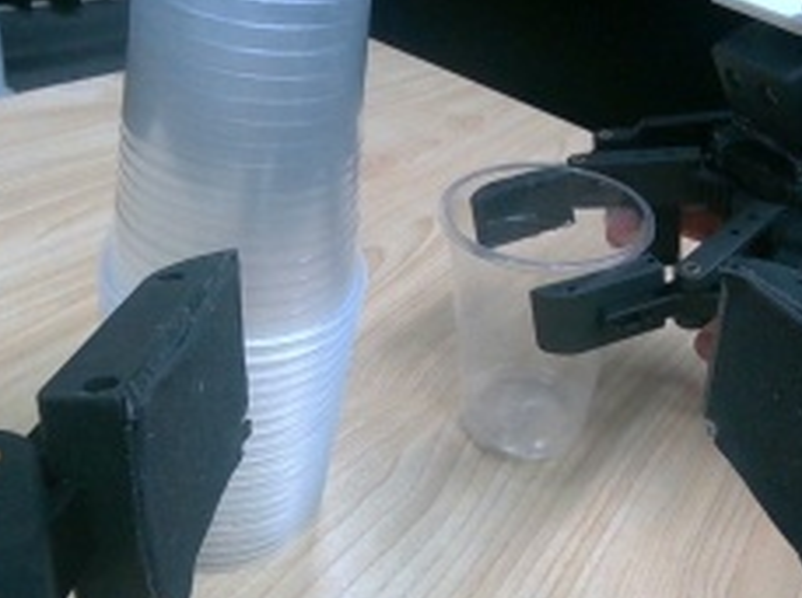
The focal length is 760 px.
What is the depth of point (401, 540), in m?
0.254
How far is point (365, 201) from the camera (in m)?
0.441
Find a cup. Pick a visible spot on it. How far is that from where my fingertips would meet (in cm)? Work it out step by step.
Where the fingertips would meet: at (474, 334), depth ~ 11.4 cm
Cup: at (527, 211), depth ~ 28.6 cm
Forward = object depth - fingertip depth = 28.6 - 11.4 = 17.2 cm
Right of the fingertips ~ 3.4 cm
Down from the fingertips ~ -3.5 cm
Straight-line distance = sqrt(forward**2 + right**2 + down**2) = sqrt(17.2**2 + 3.4**2 + (-3.5)**2) = 17.9 cm
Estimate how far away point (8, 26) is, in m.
2.051
